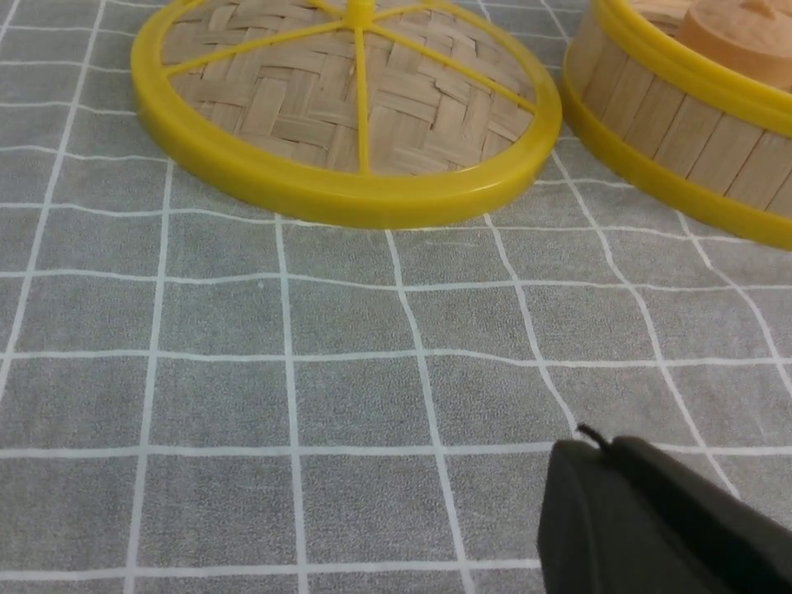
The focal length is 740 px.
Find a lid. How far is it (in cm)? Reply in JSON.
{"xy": [346, 100], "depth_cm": 34.5}
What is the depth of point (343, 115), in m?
0.341
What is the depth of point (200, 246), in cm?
30.6
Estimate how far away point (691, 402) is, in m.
0.276
